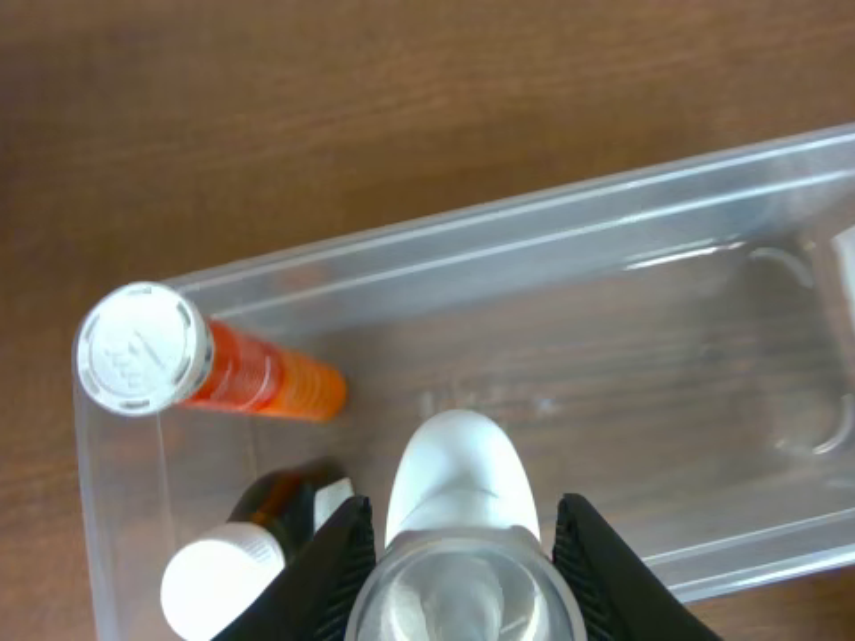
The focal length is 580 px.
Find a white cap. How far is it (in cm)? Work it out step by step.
Location: (143, 357)
Edge pixels: (82, 380), (201, 316)
Size in pixels = sqrt((201 - 82)^2 + (380 - 316)^2) = 135 px
True size ≈ 3.5 cm
Distance from the camera = focal length * true size / size in pixels = 580 * 3.5 / 135 = 15.0 cm
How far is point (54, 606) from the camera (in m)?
0.276
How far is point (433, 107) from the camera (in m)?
0.313
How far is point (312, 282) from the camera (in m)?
0.217
